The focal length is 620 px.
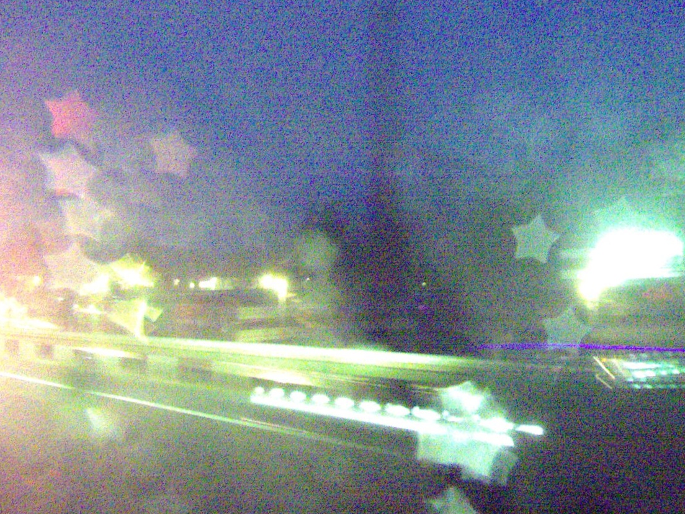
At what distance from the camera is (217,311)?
209ft

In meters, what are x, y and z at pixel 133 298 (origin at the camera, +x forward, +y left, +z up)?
(47.26, 15.86, -3.05)

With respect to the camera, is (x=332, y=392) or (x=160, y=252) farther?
(x=160, y=252)

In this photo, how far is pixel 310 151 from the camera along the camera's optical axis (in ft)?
6.83

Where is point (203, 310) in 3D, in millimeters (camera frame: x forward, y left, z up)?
(66871, 14922, -5623)

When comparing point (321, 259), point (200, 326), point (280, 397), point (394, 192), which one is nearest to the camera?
point (394, 192)

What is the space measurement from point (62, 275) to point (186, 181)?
57.9m

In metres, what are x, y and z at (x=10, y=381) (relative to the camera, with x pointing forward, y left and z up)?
(11.45, 6.10, -2.23)

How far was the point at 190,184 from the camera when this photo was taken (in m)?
3.24

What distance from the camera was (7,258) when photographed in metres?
69.6

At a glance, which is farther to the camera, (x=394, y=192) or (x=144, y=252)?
(x=144, y=252)

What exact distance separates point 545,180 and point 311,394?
1327cm

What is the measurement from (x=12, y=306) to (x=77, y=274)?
52.2 feet

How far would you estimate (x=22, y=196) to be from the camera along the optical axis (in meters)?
3.38

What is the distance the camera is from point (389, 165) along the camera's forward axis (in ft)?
47.3

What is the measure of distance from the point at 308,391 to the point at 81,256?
128 ft

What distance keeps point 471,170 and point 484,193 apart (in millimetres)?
24628

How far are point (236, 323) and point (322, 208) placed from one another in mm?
15613

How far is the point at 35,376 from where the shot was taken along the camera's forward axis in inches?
482

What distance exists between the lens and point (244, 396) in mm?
25640

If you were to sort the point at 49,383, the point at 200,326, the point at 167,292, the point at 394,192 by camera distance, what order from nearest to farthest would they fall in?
the point at 49,383 → the point at 394,192 → the point at 167,292 → the point at 200,326

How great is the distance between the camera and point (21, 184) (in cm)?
345

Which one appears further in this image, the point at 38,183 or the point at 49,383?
the point at 49,383
